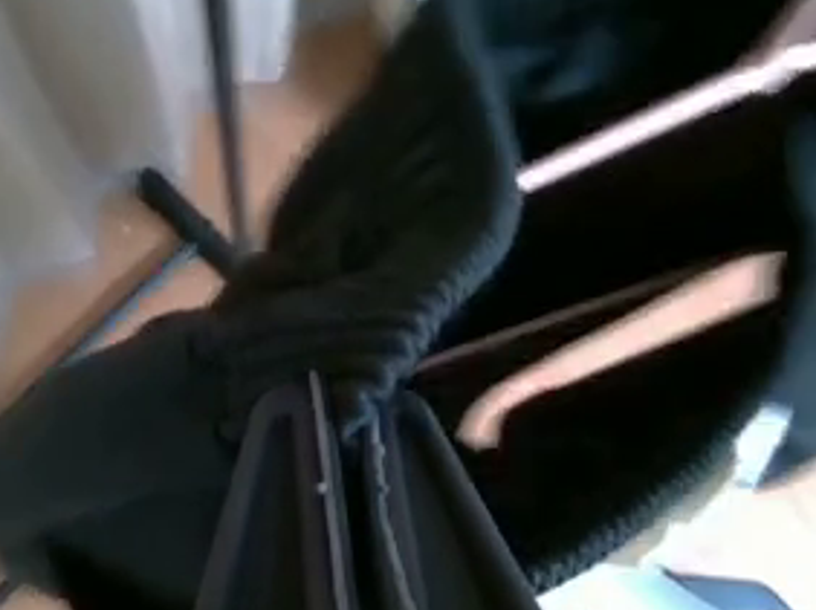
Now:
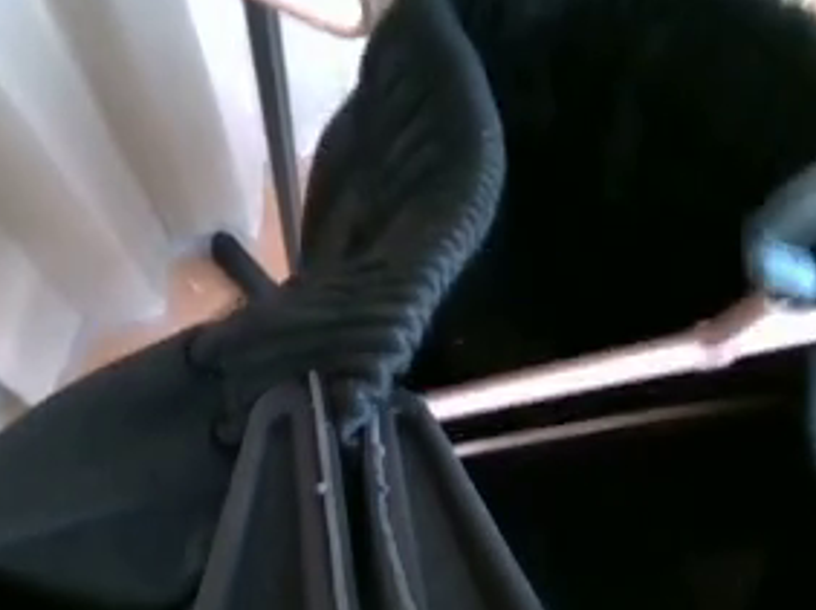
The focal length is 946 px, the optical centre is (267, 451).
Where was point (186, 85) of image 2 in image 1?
[113, 16]
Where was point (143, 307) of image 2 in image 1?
[70, 251]
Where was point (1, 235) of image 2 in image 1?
out of view
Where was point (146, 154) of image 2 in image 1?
[71, 92]
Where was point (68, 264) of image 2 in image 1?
out of view
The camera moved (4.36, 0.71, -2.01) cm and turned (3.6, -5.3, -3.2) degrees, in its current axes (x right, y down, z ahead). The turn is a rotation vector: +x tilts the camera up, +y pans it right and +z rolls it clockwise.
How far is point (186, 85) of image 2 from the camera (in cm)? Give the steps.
Same point in image 1: (113, 16)
Lens distortion: small
Without the rotation = (113, 16) rotated by (-3.6, 5.3, 3.2) degrees = (227, 85)
Shift in x = 227 - 186 = 41 px
Pixels from centre = 227 - 267 = -40 px
Depth = (focal length * move right - pixels from centre * move ahead) / shift = (946 * 4.36 - (-40) * (-2.01)) / 41 = (4124.56 - 80.4) / 41 = 4044.16 / 41 = 98.6 cm
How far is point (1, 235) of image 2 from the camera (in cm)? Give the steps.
Same point in image 1: out of view, so can't triangulate
Estimated depth: about 102.4 cm
